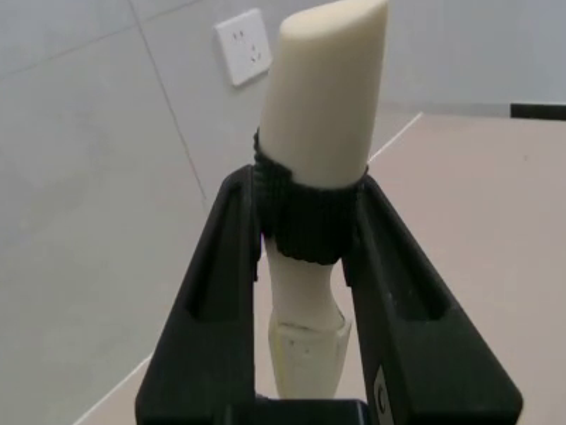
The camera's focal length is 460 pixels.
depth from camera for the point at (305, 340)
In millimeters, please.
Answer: about 123mm
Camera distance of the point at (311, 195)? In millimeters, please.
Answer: about 95mm
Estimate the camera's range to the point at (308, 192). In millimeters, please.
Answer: about 95mm
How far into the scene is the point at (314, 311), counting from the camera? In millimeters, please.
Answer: about 118mm
